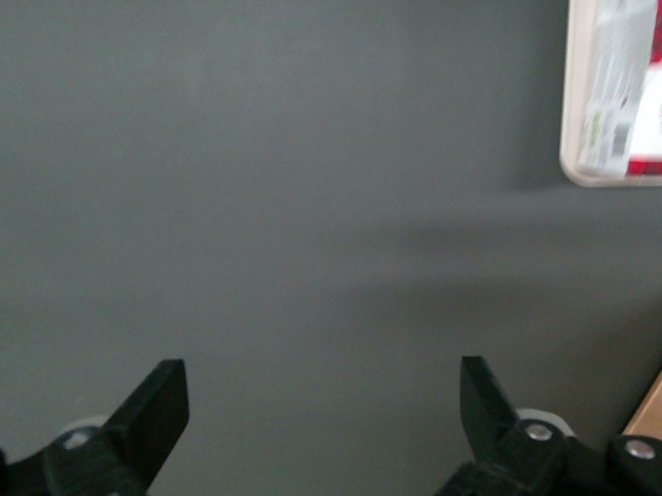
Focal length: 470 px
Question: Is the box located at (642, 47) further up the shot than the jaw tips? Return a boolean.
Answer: true

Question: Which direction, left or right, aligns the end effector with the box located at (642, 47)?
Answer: right

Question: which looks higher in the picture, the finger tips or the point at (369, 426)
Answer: the finger tips

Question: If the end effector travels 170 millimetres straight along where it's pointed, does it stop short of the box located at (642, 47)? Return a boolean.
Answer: true

